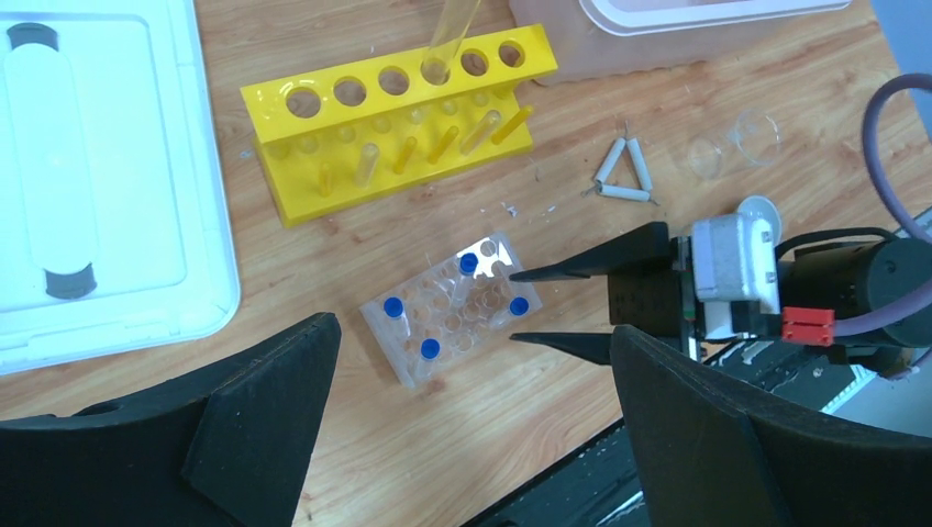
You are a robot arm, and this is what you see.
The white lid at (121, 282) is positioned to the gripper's left.
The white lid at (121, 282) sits 0.342 metres from the camera.
